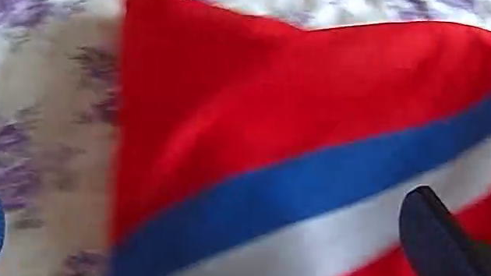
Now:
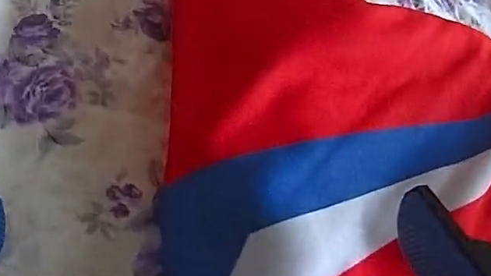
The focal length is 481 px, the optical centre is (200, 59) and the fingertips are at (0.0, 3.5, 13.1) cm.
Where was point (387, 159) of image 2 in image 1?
[344, 178]
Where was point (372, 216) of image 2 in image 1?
[327, 238]
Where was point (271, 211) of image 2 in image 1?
[195, 253]
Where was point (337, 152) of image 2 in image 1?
[267, 185]
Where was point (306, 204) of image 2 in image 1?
[232, 241]
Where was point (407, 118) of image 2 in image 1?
[365, 132]
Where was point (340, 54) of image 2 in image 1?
[263, 91]
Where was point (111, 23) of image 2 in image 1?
[71, 119]
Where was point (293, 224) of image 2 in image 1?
[217, 262]
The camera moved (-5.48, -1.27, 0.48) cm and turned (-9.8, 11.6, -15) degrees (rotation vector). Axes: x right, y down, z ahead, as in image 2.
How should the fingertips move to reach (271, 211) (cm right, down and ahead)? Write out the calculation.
Match in image 1: (195, 253)
Lens distortion: large, but it has little effect on this depth
With the camera's turn undone = (195, 253) rotated by (9.8, -11.6, 15) degrees = (61, 148)
Parallax in x = 61 - 271 = -210 px
Pixels from centre = 61 - 200 = -139 px
Depth = (focal length * move right - pixels from centre * move ahead) / parallax = (481 * (-5.48) - (-139) * 0.48) / (-210) = (-2635.88 - (-66.72)) / (-210) = -2569.16 / (-210) = 12.2 cm
Right of the camera: about 1.9 cm
Down from the camera: about 4.0 cm
Offset = (right, down, depth) - fingertips = (1.9, 4.0, 12.2) - (0.0, 3.5, 13.1) = (1.9, 0.5, -0.9) cm
Would the fingertips close on that exact spot? yes
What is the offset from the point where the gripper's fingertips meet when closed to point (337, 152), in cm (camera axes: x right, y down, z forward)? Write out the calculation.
Match in image 1: (267, 185)
Lens distortion: small
With the camera's turn undone = (267, 185) rotated by (9.8, -11.6, 15) degrees = (146, 101)
Parallax in x = 146 - 337 = -191 px
Pixels from centre = 146 - 200 = -54 px
Depth = (focal length * move right - pixels from centre * move ahead) / parallax = (481 * (-5.48) - (-54) * 0.48) / (-191) = (-2635.88 - (-25.92)) / (-191) = -2609.96 / (-191) = 13.7 cm
Right of the camera: about 4.1 cm
Down from the camera: about 2.7 cm
Offset = (right, down, depth) - fingertips = (4.1, 2.7, 13.7) - (0.0, 3.5, 13.1) = (4.1, -0.8, 0.6) cm
Would the fingertips close on that exact spot? maybe
